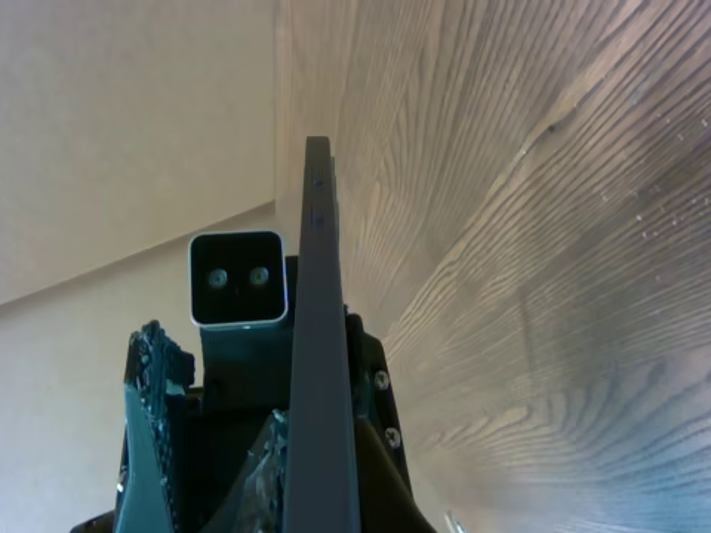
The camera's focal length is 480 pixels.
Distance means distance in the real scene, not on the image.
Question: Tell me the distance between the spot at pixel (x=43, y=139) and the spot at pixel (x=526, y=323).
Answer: About 59.6 cm apart.

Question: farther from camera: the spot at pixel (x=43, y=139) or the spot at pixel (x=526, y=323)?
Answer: The spot at pixel (x=43, y=139) lies farther out.

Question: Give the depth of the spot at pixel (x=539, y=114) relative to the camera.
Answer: Depth: 31.5 cm.

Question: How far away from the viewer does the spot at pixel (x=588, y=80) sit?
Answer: I'd say 27.5 cm.

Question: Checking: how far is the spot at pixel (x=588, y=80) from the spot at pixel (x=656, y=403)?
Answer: Estimated: 21.9 cm.

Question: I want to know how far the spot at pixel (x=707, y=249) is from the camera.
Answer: It's roughly 25.8 cm from the lens.

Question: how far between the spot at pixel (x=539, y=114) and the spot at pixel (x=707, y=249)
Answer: ~12.4 cm

